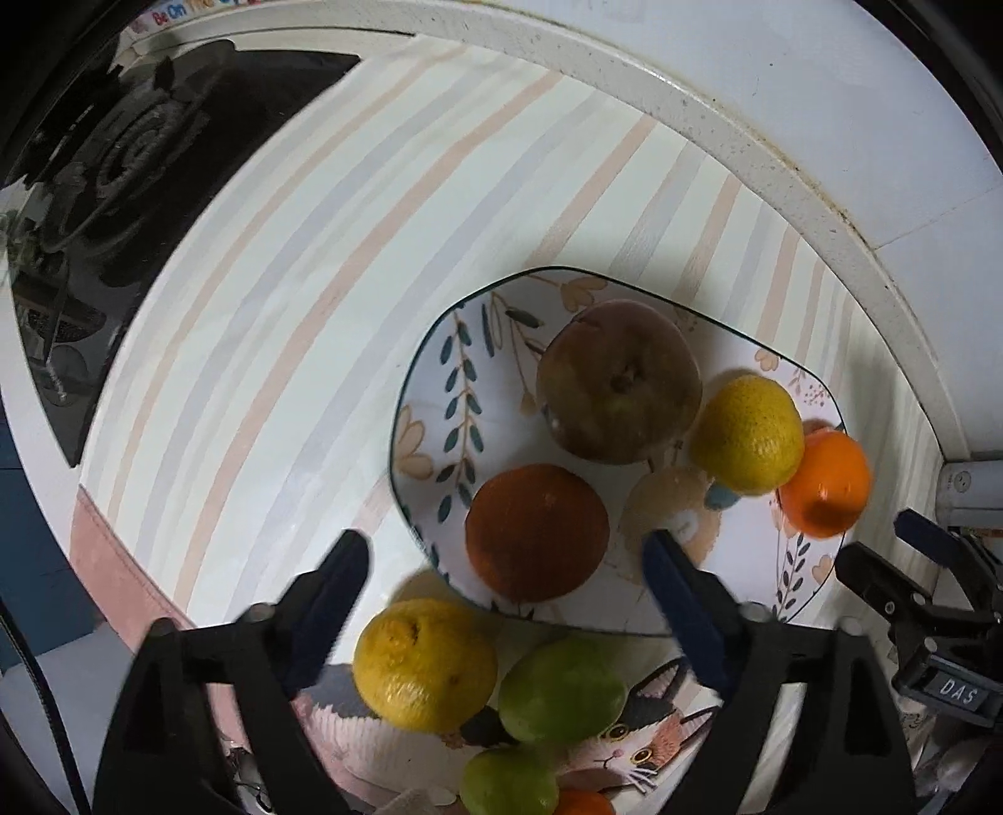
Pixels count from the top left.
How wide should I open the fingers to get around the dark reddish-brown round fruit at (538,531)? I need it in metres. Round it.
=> 0.05m
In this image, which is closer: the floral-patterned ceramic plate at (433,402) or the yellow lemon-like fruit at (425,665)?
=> the yellow lemon-like fruit
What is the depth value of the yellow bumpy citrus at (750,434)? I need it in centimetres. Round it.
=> 14cm
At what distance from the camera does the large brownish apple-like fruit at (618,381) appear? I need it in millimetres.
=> 123mm
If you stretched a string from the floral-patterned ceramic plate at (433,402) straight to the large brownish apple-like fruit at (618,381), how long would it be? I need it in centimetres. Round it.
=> 8cm
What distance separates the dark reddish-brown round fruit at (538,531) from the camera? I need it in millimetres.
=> 121mm
